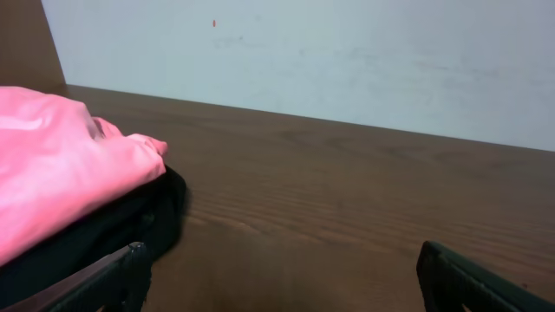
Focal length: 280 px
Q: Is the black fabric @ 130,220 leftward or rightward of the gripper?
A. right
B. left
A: B
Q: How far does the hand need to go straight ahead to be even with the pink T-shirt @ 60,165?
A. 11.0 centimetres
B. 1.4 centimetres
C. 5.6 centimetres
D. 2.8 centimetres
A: A
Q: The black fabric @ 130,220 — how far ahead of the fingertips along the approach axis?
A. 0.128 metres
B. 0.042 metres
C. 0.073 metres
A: A
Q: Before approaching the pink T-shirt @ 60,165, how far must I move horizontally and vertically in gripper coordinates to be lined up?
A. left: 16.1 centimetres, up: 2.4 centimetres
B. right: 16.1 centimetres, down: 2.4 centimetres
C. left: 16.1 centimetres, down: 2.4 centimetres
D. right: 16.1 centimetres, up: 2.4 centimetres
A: C
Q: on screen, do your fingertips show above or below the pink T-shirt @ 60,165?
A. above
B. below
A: B
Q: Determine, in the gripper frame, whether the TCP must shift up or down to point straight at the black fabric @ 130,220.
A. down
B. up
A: A
